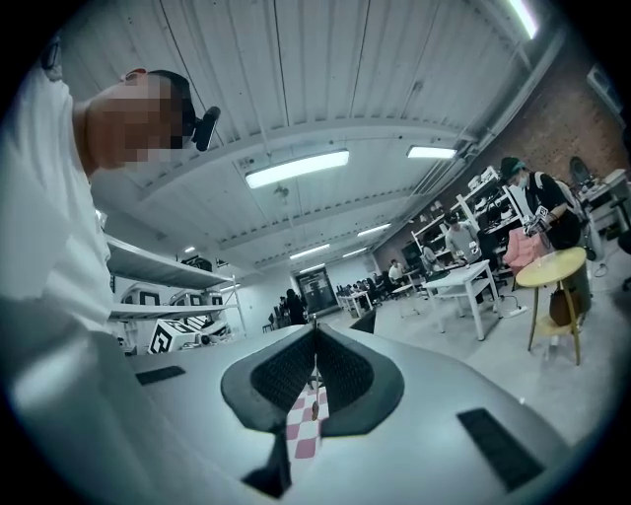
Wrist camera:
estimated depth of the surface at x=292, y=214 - 3.01 m
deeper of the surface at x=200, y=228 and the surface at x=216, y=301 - the surface at x=200, y=228
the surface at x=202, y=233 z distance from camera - 2.43 m
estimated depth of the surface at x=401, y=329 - 2.47 m
